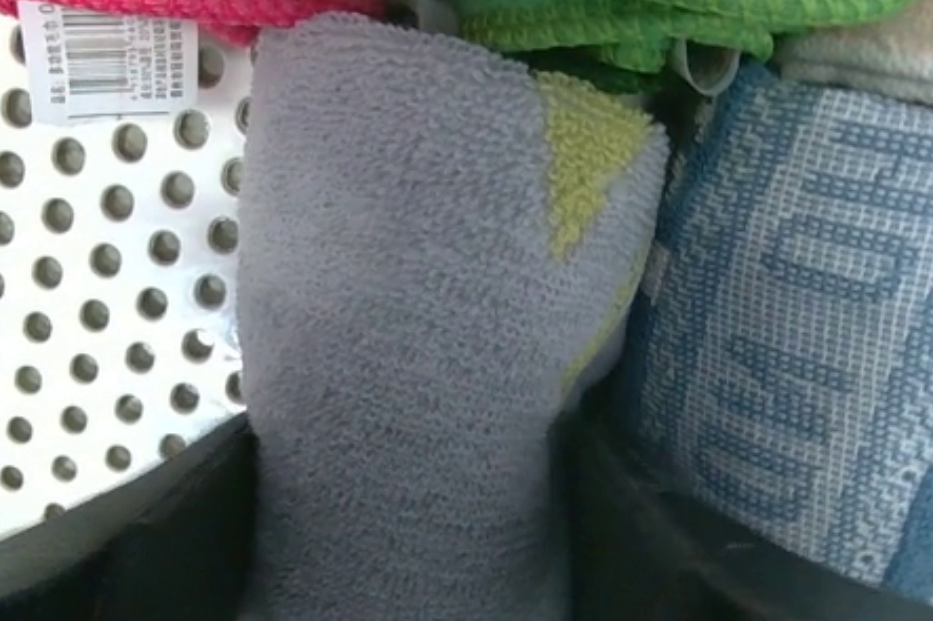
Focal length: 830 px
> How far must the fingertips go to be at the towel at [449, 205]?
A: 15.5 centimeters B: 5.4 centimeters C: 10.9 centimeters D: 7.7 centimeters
B
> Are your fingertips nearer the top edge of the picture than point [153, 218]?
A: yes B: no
B
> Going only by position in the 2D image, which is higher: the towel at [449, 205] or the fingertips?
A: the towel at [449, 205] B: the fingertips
A
